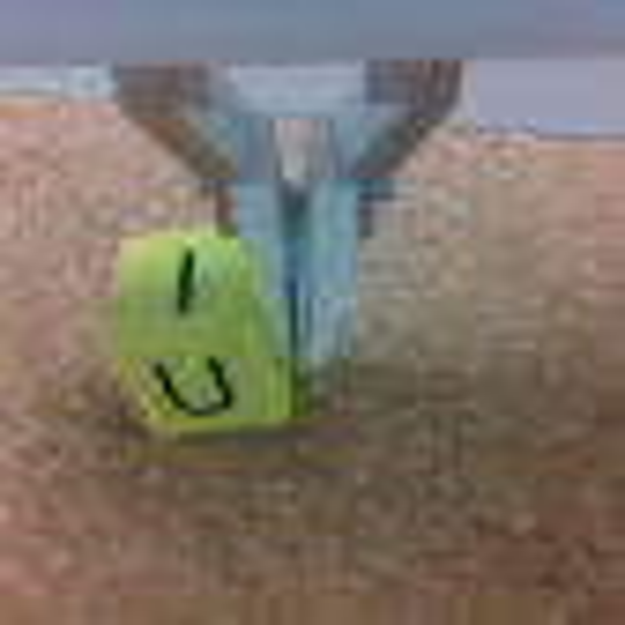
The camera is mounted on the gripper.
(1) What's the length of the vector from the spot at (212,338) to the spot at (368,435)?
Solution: My estimate is 5.0 centimetres.
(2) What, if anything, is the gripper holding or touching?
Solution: Nothing is held between its fingers, but the left finger appears to be touching the yellow-green block.
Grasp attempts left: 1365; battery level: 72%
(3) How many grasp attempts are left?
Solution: 1365 grasp attempts
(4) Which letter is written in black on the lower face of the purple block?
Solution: The block is yellow-green, not purple, and the mark on its lower face looks like a U.
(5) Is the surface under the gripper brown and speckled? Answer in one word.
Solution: Yes
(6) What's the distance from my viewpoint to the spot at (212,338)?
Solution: It's about 16.9 centimetres away.
